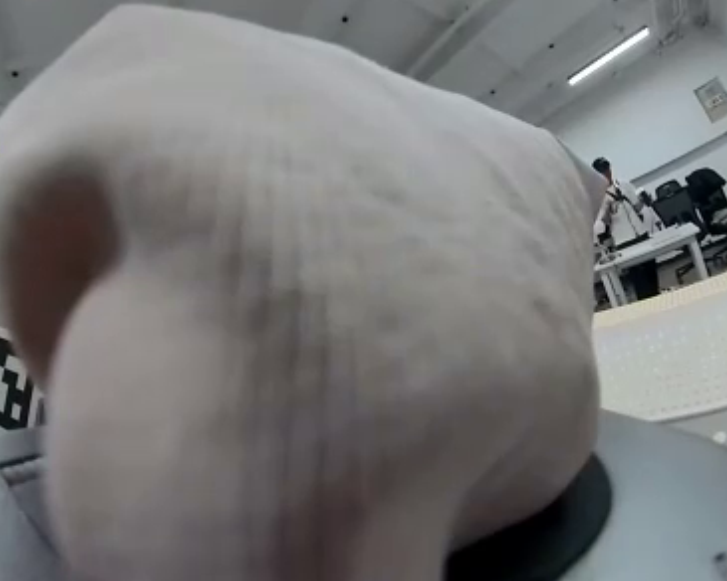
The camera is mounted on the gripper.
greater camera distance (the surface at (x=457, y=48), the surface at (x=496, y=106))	The surface at (x=496, y=106)
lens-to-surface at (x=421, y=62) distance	8.7 ft
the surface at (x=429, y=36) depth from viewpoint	8.1 ft
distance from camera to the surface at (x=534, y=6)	6.7 ft
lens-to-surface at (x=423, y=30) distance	7.8 ft
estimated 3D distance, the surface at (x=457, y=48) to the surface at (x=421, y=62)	1.4 ft
